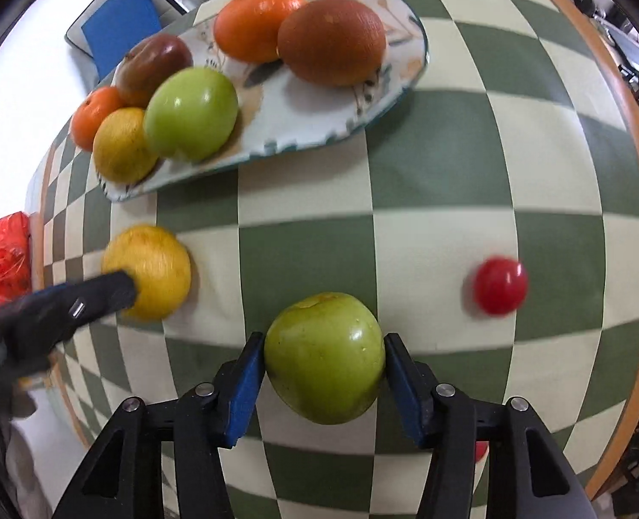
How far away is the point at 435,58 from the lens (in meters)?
0.119

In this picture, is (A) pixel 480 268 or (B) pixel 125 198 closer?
(A) pixel 480 268

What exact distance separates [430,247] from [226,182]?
127 millimetres

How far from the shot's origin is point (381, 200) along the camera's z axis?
0.431ft

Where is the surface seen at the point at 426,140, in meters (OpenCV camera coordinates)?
(0.058, -0.065, 0.124)

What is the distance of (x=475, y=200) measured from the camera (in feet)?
0.388

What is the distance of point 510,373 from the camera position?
0.366 ft

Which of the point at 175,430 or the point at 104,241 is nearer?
the point at 175,430

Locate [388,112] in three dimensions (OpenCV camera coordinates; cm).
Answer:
(3.8, -8.3, 12.9)

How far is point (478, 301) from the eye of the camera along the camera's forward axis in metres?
0.106

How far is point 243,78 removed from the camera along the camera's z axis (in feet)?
0.476

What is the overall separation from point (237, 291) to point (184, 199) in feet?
0.255

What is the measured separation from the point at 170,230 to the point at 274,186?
0.087 m

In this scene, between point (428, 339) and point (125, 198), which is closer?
point (428, 339)

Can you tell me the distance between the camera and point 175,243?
140 mm

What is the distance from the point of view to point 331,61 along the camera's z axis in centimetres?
9.5

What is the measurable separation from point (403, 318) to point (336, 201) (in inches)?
2.77

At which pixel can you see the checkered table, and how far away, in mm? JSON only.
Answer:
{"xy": [446, 160], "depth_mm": 122}
